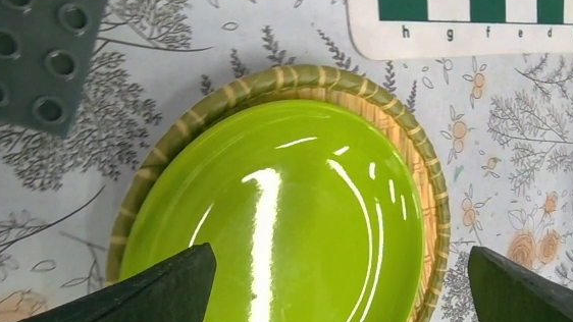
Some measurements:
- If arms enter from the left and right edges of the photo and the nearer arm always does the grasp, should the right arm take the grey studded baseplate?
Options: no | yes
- no
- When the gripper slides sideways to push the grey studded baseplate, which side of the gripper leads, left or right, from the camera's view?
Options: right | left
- left
